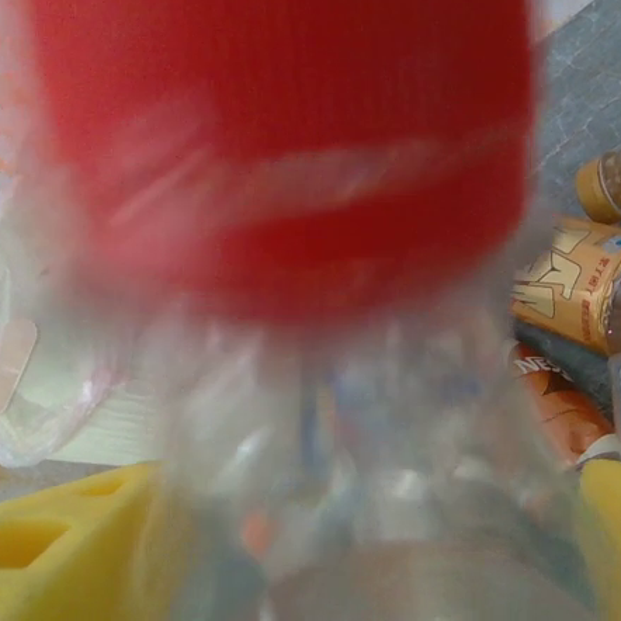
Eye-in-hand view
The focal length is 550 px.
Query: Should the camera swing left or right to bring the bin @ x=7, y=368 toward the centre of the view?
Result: left
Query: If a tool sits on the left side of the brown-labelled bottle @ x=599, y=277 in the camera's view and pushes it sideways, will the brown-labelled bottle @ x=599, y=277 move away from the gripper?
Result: yes
